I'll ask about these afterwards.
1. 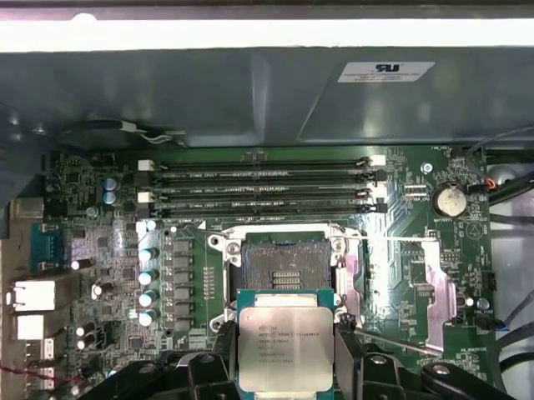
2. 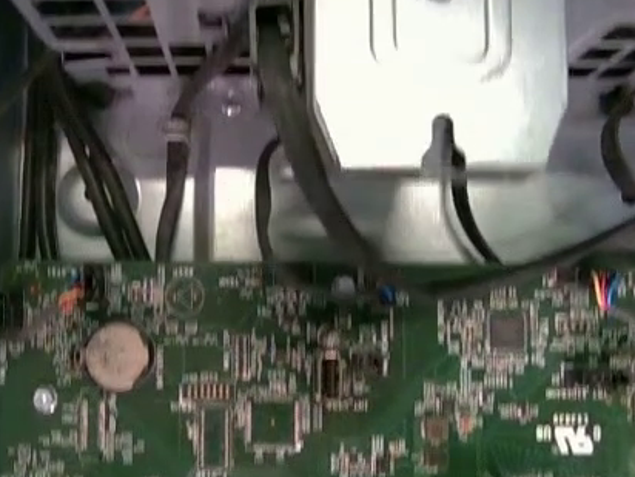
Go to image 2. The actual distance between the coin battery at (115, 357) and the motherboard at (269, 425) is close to 5.3 centimetres.
